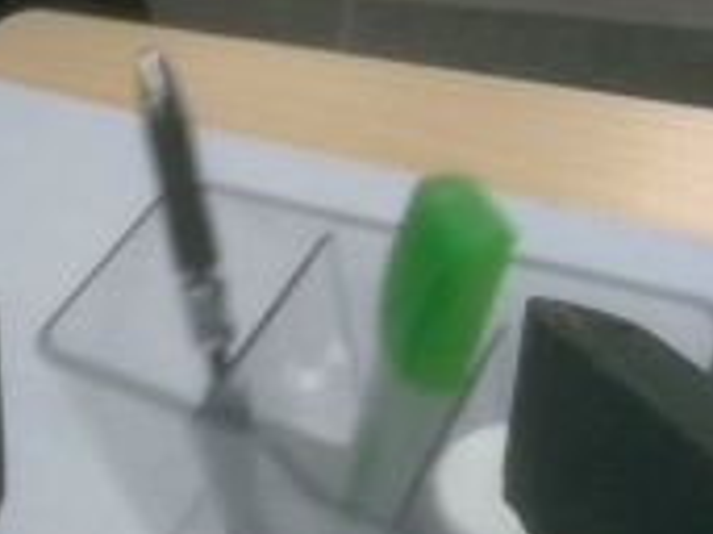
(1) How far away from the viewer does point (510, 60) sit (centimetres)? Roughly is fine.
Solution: 162 centimetres
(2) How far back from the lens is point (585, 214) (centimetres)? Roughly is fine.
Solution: 35 centimetres
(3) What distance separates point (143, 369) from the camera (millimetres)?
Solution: 221 millimetres
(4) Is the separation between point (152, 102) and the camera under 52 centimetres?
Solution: Yep
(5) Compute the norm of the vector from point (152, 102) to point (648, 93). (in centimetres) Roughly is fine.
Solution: 141 centimetres
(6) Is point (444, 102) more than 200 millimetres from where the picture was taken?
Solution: Yep
